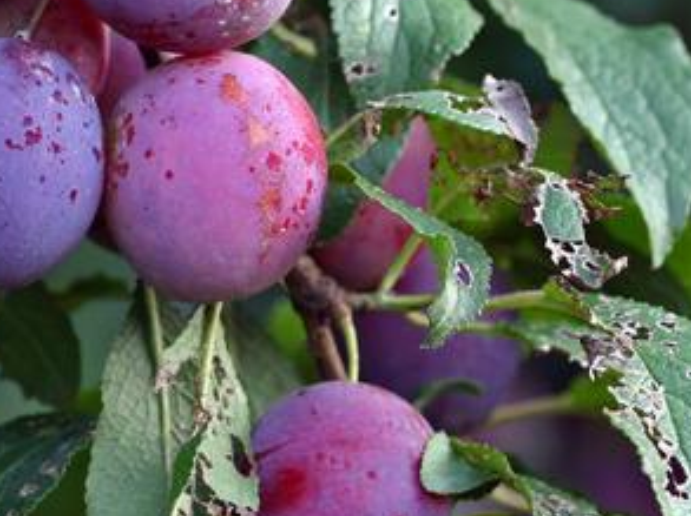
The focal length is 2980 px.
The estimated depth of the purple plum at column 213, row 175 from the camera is 50 centimeters.
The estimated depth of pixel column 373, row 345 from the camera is 57 centimeters.
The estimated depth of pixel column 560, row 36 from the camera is 58 centimeters.
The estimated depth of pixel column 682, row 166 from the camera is 56 centimeters.
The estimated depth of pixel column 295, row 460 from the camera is 51 centimeters.
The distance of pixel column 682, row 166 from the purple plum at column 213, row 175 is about 11 centimeters.
